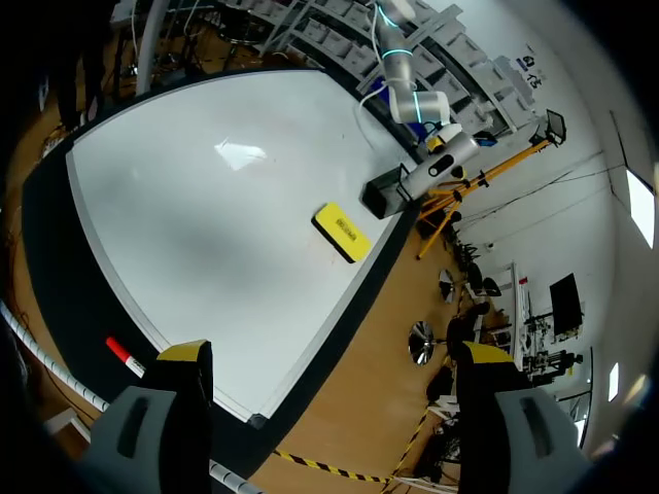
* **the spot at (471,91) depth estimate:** 115 cm
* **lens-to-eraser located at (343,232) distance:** 37 cm
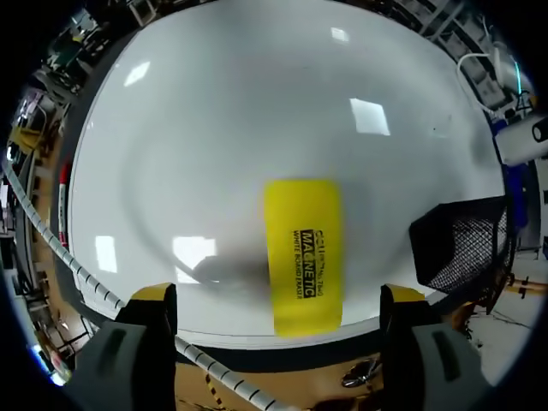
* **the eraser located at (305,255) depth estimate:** 11 cm
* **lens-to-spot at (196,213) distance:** 14 cm
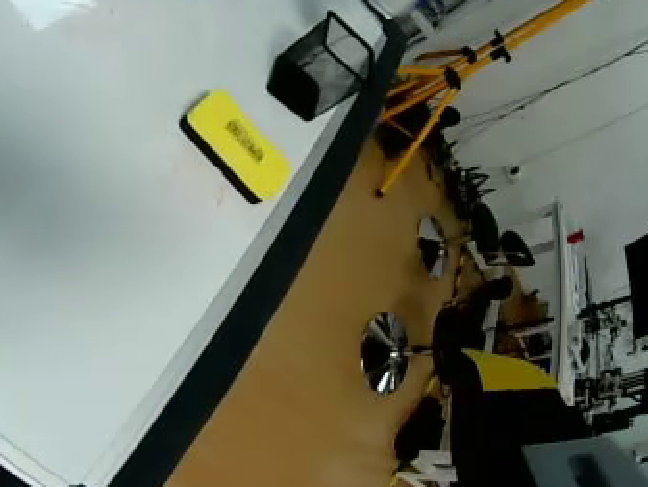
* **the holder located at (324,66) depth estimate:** 40 cm
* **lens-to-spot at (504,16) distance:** 197 cm
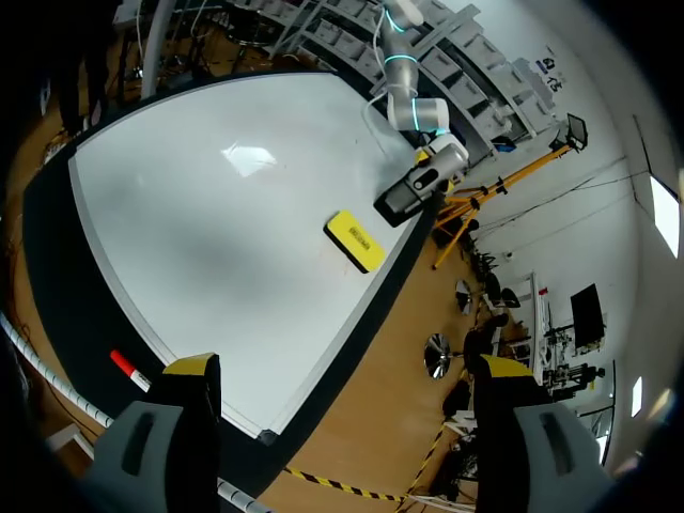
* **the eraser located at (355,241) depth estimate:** 37 cm
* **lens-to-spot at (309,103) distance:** 48 cm
